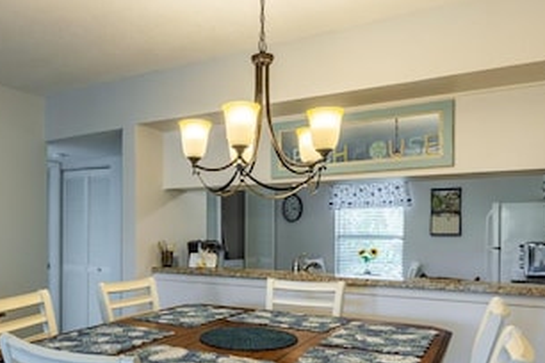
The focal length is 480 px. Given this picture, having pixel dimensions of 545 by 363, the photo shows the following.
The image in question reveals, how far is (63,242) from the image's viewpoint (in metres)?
4.78

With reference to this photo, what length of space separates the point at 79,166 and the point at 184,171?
69.6 inches

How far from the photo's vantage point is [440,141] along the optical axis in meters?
2.88

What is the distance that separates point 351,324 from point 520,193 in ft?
11.4

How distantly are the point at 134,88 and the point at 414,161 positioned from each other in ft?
6.55

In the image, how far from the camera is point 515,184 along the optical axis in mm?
5099

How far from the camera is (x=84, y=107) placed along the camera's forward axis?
372 cm

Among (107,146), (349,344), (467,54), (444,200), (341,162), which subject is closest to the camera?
(349,344)

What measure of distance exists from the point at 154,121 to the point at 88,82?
0.67m

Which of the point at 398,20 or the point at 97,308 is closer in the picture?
the point at 398,20

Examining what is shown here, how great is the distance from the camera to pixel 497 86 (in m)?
2.80

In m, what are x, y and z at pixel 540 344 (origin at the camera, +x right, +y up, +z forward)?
(1.30, -0.82, 2.52)

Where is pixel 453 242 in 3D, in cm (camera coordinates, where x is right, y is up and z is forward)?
(187, -68, 538)

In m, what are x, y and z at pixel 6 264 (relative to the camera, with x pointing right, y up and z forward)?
(-2.10, -0.65, 3.45)

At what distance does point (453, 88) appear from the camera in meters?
2.84

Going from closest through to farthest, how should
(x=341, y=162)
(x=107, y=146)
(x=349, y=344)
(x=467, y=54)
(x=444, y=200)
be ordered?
(x=349, y=344), (x=467, y=54), (x=341, y=162), (x=107, y=146), (x=444, y=200)

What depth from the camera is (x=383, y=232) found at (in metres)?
5.70

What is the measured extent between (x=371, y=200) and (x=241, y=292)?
2.60 m

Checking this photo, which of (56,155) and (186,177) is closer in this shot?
(186,177)

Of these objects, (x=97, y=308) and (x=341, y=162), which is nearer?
(x=341, y=162)

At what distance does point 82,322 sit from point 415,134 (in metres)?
3.59

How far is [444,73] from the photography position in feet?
8.71

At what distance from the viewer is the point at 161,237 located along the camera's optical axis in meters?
3.64
